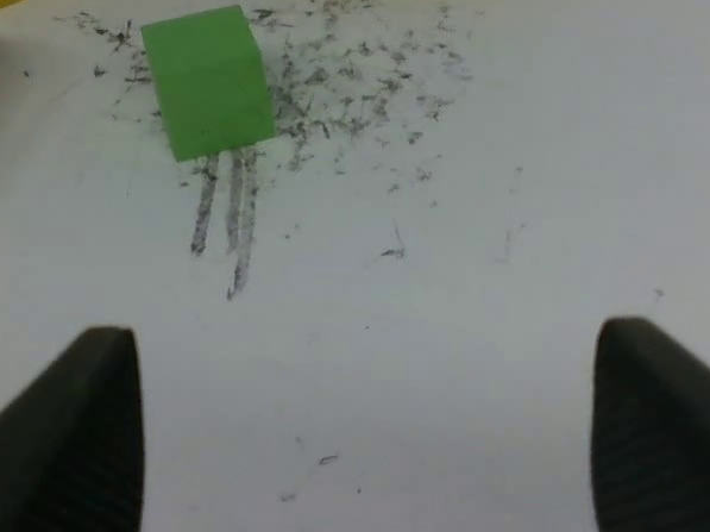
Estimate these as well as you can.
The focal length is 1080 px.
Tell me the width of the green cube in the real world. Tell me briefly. For the green cube, the width is 3.4 centimetres.
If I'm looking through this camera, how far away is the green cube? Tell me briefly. Relative to the camera, the green cube sits at a depth of 34.8 centimetres.
